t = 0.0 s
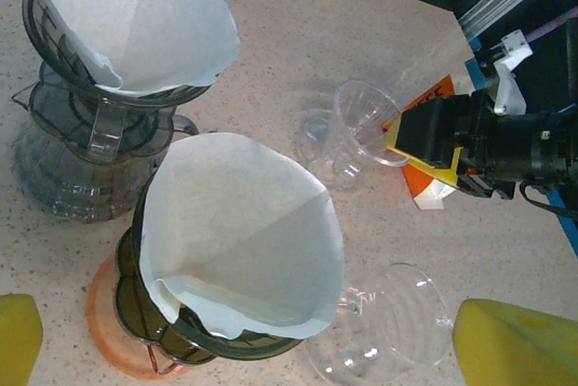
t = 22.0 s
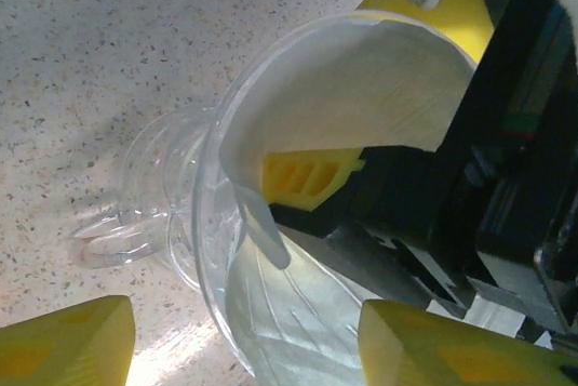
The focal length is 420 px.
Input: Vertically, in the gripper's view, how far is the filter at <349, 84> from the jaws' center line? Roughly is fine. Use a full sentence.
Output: In the wrist view, the vertical jog that puts the tool tip in line with the filter at <349, 84> is 40 mm up.
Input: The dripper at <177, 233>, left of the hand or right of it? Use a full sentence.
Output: In the photo, the dripper at <177, 233> is found to the left of the gripper.
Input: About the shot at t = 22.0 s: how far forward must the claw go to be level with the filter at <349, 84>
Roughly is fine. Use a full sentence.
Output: The gripper's remaining advance to be level with the filter at <349, 84> is 48 mm.
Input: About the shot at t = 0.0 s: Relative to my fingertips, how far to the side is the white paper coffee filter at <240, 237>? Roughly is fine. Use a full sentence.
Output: Centering the tool tip on the white paper coffee filter at <240, 237> calls for a sideways translation of 3 mm to the left.
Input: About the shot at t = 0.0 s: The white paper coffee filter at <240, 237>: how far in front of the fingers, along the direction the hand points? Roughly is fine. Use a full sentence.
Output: The approach depth from the fingertips to the white paper coffee filter at <240, 237> is about 130 mm.
